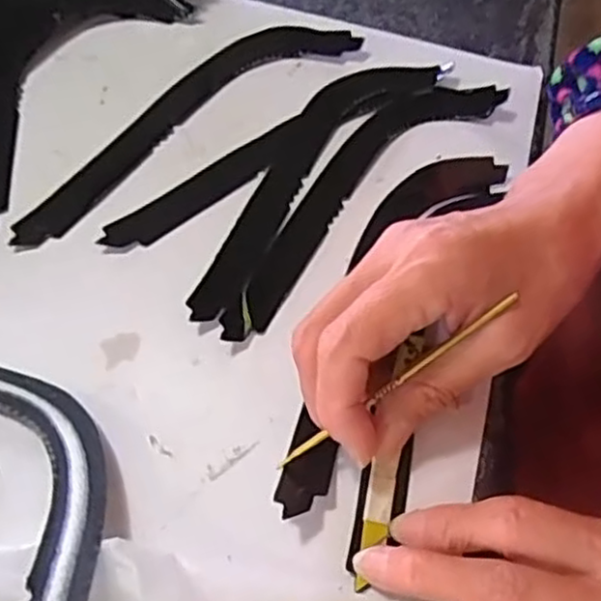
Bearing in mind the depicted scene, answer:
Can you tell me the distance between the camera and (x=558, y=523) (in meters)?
0.21

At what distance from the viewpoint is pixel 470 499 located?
0.826ft

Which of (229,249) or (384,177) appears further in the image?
(384,177)

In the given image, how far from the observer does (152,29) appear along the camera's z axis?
1.411 ft

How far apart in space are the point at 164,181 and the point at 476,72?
0.601 ft

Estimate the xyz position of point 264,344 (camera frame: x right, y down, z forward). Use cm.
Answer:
(-1.3, 2.0, 29.5)

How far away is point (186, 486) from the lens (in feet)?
0.84

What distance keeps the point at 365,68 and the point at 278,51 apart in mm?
48

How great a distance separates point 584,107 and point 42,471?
0.26m

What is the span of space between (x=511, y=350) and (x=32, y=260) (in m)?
0.21

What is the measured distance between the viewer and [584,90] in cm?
31.7

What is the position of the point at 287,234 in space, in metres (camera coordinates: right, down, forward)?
(-0.003, -0.028, 0.332)

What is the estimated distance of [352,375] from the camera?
225 millimetres

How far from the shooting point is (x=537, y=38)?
43.5 cm

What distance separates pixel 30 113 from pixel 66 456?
0.648ft

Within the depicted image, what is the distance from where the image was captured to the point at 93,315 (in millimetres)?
306

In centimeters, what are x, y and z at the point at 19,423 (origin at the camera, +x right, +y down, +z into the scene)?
(-10.1, 4.8, 27.1)

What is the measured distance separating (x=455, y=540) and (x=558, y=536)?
35mm

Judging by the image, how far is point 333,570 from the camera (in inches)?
9.23
